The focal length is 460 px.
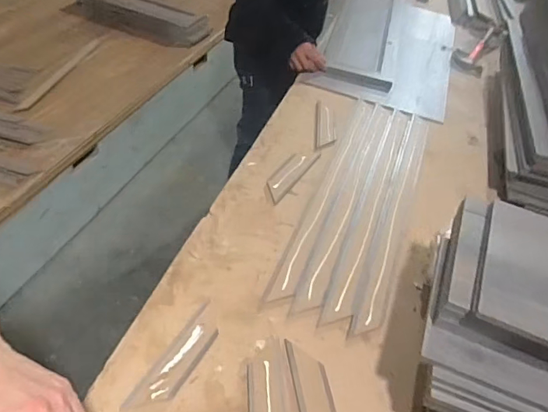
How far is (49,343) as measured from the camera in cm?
158.6

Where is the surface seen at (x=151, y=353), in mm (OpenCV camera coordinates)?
(-162, 195, 603)

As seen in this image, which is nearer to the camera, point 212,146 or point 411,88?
point 411,88

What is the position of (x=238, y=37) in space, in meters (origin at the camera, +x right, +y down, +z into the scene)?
(-0.112, -0.536, 1.459)

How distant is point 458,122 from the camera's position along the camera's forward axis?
1.124m

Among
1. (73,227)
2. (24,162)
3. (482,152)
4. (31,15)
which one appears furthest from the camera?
(31,15)

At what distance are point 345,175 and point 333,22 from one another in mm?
665

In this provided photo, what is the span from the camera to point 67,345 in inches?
63.85

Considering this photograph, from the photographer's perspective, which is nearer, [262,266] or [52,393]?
[52,393]

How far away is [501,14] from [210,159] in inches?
56.21

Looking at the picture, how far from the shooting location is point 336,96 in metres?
1.145

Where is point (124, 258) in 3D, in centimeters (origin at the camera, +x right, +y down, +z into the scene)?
(-59.2, 20.7, 179.9)

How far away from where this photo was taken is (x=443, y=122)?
3.722 ft

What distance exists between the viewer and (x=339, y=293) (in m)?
0.714

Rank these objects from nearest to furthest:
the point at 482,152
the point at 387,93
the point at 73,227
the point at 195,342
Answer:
1. the point at 195,342
2. the point at 482,152
3. the point at 387,93
4. the point at 73,227

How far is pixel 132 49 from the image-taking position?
2.088 m

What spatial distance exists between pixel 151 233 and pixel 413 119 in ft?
3.844

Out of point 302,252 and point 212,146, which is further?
point 212,146

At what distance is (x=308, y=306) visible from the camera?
69.8cm

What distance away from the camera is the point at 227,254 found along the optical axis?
74.7 cm

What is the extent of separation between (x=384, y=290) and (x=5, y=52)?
7.014 ft

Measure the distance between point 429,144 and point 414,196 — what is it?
0.883 feet

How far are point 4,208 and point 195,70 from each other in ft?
3.474
